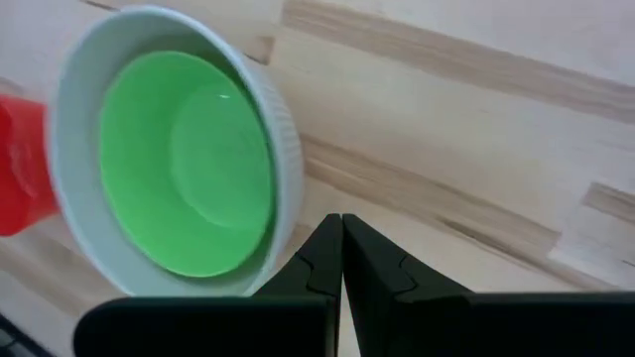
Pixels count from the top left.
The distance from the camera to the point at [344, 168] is 7.6 inches.
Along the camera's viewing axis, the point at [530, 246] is 6.5 inches out.
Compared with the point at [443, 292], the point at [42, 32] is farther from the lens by 8.1 inches.
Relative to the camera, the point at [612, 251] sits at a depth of 6.0 inches.
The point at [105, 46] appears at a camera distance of 6.0 inches.
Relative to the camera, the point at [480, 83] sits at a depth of 6.3 inches.
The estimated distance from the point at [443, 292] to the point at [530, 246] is 5.4 inches.
